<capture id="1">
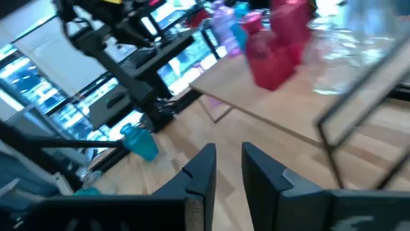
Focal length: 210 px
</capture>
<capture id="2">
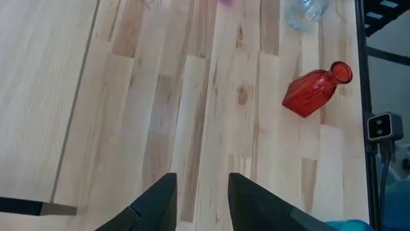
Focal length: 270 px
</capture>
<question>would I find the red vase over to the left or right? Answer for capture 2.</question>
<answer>right</answer>
